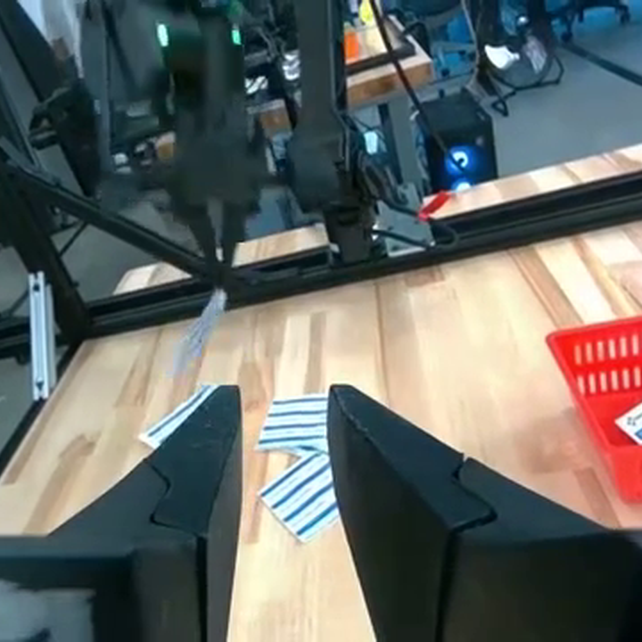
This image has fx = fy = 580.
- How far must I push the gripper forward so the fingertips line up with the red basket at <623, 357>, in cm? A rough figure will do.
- 26 cm
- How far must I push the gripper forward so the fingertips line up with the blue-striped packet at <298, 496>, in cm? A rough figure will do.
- 25 cm
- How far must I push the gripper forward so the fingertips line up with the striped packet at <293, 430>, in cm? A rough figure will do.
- 33 cm
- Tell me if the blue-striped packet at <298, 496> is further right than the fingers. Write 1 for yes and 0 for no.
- 1
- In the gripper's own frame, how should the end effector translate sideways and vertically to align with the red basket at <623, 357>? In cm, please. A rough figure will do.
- 25 cm right, then 11 cm down
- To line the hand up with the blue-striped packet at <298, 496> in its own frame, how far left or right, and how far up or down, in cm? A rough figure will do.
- 3 cm right, then 22 cm down
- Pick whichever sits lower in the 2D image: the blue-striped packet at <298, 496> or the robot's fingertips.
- the blue-striped packet at <298, 496>
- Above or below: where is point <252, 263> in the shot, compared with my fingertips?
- above
